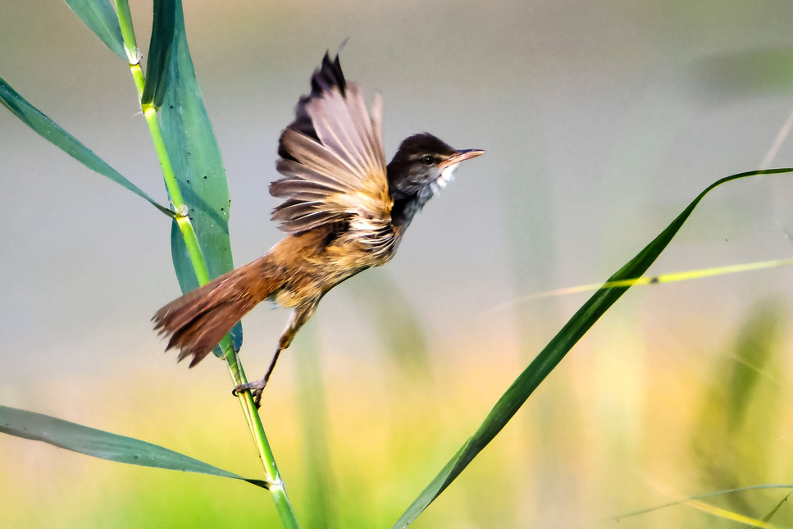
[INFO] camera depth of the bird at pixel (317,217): 38.4 cm
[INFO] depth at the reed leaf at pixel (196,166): 40.3 cm
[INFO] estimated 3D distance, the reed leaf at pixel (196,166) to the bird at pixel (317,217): 7.3 cm
